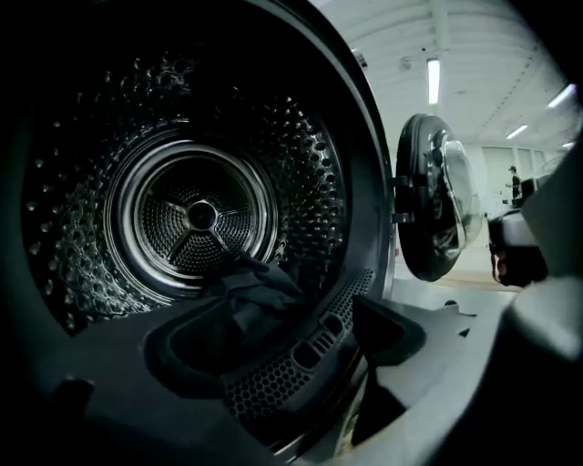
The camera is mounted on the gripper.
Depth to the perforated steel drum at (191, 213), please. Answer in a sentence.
It's 386 mm away.

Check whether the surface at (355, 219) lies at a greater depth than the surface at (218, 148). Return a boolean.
false

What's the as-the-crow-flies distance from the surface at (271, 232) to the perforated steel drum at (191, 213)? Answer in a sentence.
The distance is about 311 mm.

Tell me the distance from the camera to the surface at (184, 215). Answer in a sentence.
It's 371 mm away.

